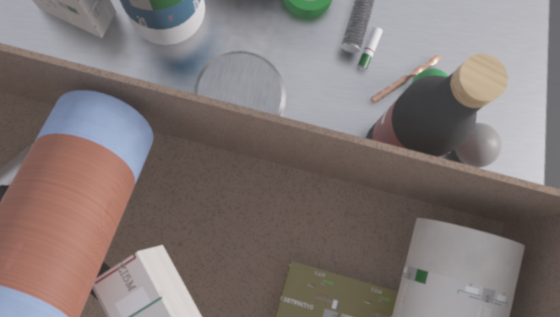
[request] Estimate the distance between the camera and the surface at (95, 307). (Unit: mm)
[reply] about 558 mm
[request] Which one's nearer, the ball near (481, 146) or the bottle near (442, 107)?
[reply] the bottle
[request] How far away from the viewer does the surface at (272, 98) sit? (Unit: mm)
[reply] about 565 mm
